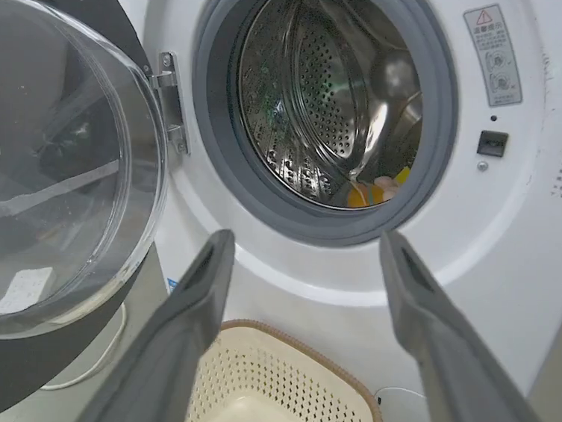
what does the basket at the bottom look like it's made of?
It looks like cream-coloured plastic with small holes in it.
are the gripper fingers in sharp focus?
No, they're blurry.
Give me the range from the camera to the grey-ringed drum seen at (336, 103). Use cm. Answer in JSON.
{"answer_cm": 78.4}
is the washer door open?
Yes, it's swung open to the left.
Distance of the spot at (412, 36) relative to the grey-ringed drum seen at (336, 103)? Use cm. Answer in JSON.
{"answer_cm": 47.3}
